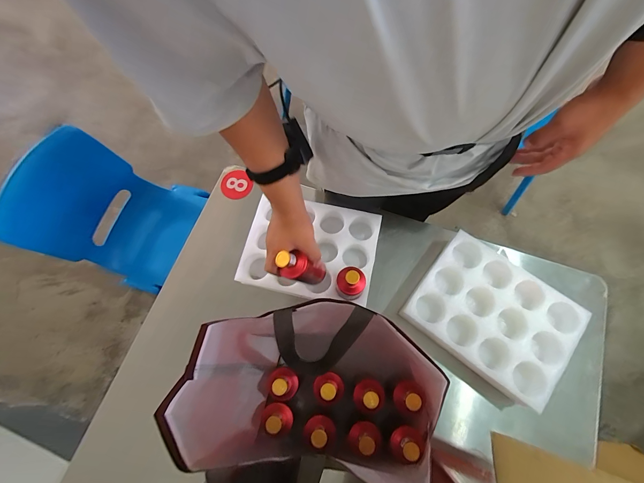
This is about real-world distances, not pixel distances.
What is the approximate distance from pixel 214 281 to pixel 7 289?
1060 mm

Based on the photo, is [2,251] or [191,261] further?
[2,251]

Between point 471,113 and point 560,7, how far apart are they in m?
0.088

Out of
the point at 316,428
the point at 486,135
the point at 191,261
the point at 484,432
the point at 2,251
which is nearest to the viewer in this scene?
the point at 486,135

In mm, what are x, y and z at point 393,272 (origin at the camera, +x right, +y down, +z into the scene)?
(152, 66, 636)

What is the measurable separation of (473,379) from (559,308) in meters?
0.204

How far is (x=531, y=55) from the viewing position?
0.654 feet

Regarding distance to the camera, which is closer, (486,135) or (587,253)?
(486,135)

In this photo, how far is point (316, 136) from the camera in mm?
456

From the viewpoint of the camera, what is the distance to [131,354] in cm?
61.3

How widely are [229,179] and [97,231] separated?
17.53 inches

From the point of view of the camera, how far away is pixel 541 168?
1.379 ft

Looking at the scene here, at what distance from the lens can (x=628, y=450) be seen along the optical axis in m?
0.760

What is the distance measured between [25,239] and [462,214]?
133.2 cm

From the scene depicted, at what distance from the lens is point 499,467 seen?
0.339 meters

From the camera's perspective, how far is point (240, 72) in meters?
0.292

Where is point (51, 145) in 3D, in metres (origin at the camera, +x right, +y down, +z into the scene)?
(-0.641, -0.228, 0.710)

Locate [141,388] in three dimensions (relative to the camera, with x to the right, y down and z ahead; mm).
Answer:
(-372, 302, 619)

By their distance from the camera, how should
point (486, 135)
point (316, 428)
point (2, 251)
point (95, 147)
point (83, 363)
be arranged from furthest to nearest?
point (2, 251) → point (83, 363) → point (95, 147) → point (316, 428) → point (486, 135)

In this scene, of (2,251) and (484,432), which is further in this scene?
(2,251)

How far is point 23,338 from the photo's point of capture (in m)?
1.060

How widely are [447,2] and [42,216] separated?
94.0cm

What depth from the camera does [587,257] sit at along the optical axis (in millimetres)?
1053
